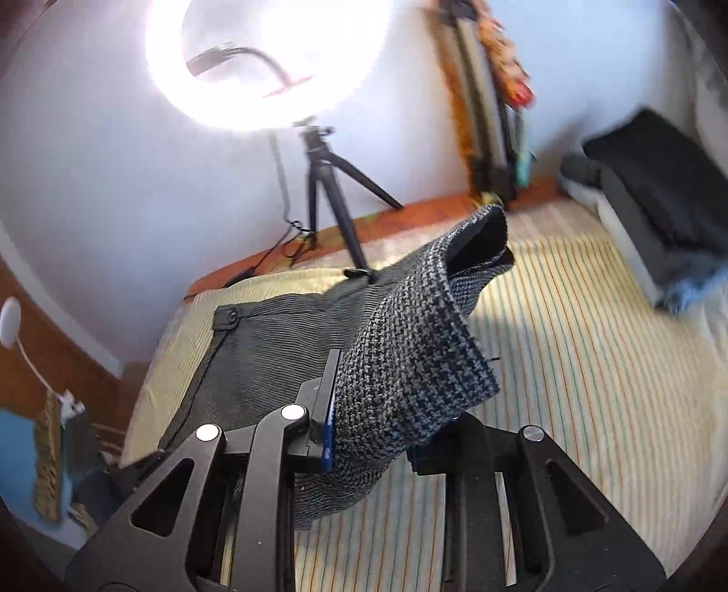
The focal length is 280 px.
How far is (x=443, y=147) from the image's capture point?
0.351m

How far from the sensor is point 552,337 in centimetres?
21.0

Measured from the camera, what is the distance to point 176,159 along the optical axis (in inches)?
13.58

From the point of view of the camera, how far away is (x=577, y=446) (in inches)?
5.52

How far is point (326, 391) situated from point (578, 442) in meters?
0.197

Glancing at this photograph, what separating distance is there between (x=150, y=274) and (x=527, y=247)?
754mm

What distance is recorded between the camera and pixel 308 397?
3.54 inches

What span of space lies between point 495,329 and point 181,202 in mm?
523

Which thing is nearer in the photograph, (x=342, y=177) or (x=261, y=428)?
(x=261, y=428)

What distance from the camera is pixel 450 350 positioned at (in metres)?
0.061

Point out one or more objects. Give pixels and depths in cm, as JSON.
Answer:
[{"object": "striped bed", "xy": [569, 364], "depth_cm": 18.7}]

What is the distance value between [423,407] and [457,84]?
1.251 ft

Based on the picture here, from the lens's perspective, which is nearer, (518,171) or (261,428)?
(261,428)

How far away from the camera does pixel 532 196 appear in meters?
0.342

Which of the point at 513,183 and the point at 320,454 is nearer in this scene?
the point at 320,454

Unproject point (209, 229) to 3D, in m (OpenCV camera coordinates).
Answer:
(-0.296, -0.116, 0.469)

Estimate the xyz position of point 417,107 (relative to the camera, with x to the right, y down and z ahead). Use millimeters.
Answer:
(69, -241, 310)

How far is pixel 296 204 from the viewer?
43.8 centimetres
